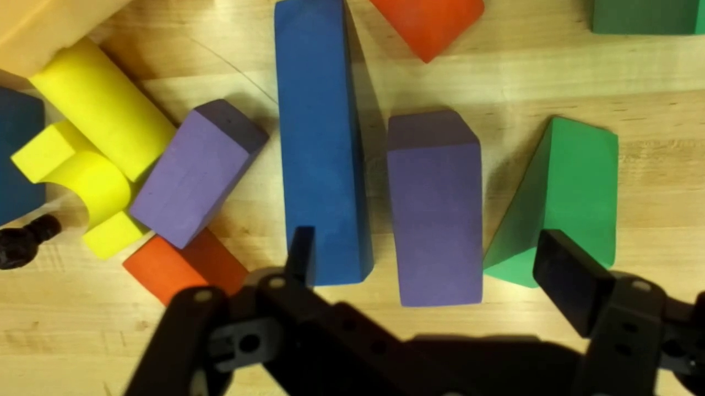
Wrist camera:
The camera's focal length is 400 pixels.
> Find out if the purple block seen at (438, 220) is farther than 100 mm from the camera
yes
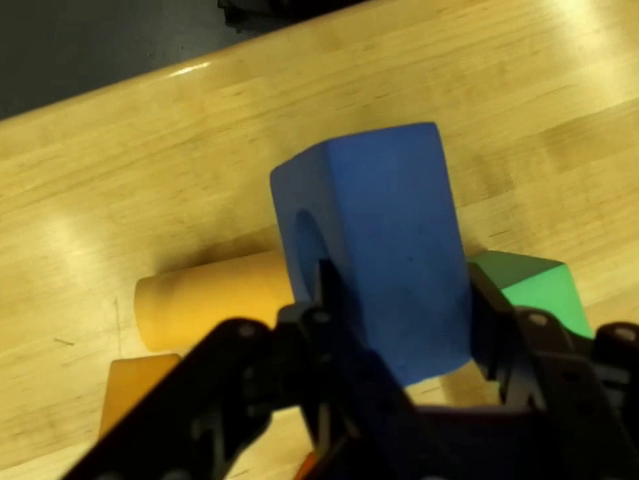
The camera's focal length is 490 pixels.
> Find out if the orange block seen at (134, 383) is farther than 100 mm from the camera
yes
